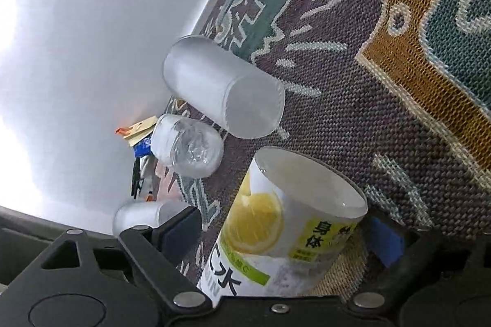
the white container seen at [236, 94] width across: 6 centimeters
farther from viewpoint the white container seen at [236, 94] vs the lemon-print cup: the white container
